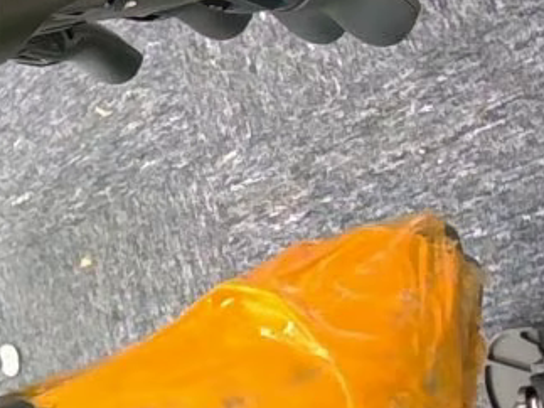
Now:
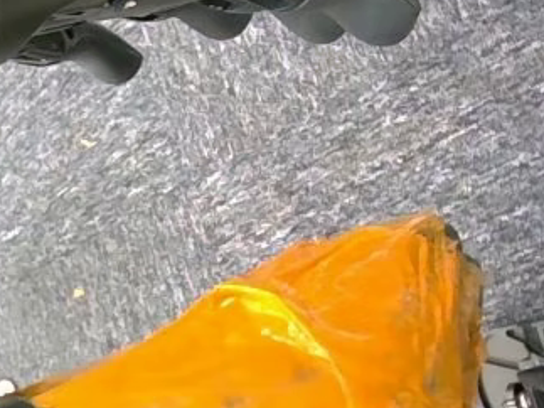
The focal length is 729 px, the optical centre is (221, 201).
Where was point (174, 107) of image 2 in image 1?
[193, 81]
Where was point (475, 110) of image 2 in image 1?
[504, 105]
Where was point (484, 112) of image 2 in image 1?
[513, 107]
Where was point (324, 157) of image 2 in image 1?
[344, 143]
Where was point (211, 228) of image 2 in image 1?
[224, 206]
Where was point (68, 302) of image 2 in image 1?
[74, 271]
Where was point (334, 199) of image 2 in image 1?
[352, 186]
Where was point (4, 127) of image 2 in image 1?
[18, 90]
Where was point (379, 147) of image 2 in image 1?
[402, 136]
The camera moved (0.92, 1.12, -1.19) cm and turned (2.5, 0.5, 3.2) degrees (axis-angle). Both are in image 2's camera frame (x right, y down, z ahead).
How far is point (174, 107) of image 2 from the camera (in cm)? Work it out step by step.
Same point in image 1: (193, 81)
Lens distortion: small
Corrected for the turn = (193, 81) rotated by (-2.5, -0.5, -3.2) degrees = (181, 115)
Parallax in y = 115 - 107 = 8 px, too small to triangulate
Estimated depth: about 87.6 cm
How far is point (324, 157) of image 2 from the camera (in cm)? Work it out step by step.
Same point in image 1: (344, 143)
Lens distortion: small
Corrected for the turn = (344, 143) rotated by (-2.5, -0.5, -3.2) degrees = (335, 168)
Parallax in x = 335 - 324 = 11 px
Pixels from centre = 335 - 221 = 114 px
Depth = (focal length * move right - pixels from centre * move ahead) / parallax = (729 * 0.92 - 114 * (-1.19)) / 11 = (670.68 - (-135.66)) / 11 = 806.34 / 11 = 73.3 cm
